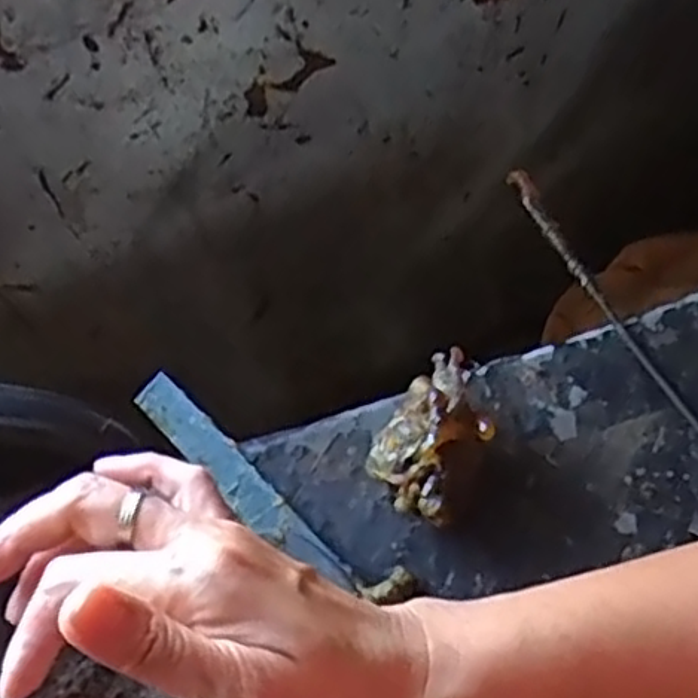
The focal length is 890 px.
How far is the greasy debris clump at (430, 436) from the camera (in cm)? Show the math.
Opposite edges: (461, 351), (369, 475)
Actual size: about 8.5 cm
Size in the image = sqrt((461 - 369)^2 + (475 - 351)^2) = 154 px
Distance = focal length * actual size / size in the image = 890 * 8.5 / 154 = 49.1 cm
